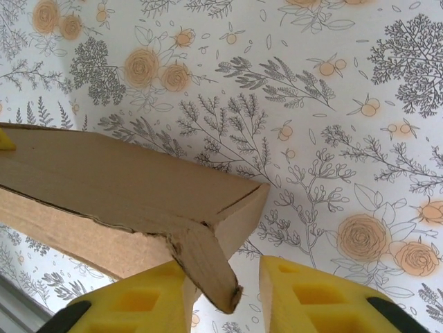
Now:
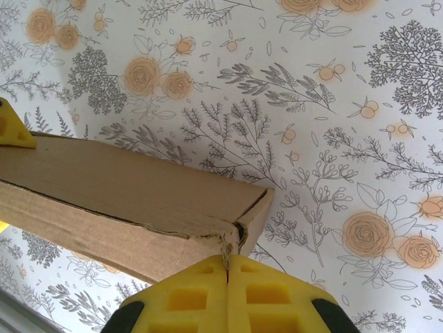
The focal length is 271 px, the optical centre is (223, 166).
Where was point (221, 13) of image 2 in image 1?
[221, 5]
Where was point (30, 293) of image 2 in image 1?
[26, 279]
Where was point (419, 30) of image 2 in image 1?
[426, 24]
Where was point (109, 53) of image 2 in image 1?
[110, 44]
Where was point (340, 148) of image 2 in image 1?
[338, 146]
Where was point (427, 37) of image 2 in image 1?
[435, 32]
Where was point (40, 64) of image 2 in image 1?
[44, 54]
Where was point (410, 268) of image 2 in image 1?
[407, 275]
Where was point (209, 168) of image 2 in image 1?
[204, 162]
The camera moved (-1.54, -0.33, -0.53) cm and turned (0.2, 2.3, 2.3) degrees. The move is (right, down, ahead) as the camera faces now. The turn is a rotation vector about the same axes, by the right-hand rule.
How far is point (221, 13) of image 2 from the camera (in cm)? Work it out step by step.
Same point in image 1: (221, 5)
Lens distortion: small
With the camera's turn undone = (221, 5) rotated by (-0.2, -2.3, -2.3) degrees = (204, 6)
Shift in x = 204 - 221 = -17 px
Pixels from centre = 204 - 223 = -19 px
Depth = (focal length · move right - pixels from centre · move ahead) / shift = (271 · (-1.54) - (-19) · (-0.53)) / (-17) = (-417.34 - 10.07) / (-17) = -427.41 / (-17) = 25.1 cm
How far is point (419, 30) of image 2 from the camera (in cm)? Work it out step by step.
Same point in image 1: (426, 24)
Lens distortion: small
With the camera's turn undone = (426, 24) rotated by (-0.2, -2.3, -2.3) degrees = (404, 22)
Shift in x = 404 - 419 = -15 px
Pixels from centre = 404 - 223 = 181 px
Depth = (focal length · move right - pixels from centre · move ahead) / shift = (271 · (-1.54) - 181 · (-0.53)) / (-15) = (-417.34 - (-95.93)) / (-15) = -321.41 / (-15) = 21.4 cm
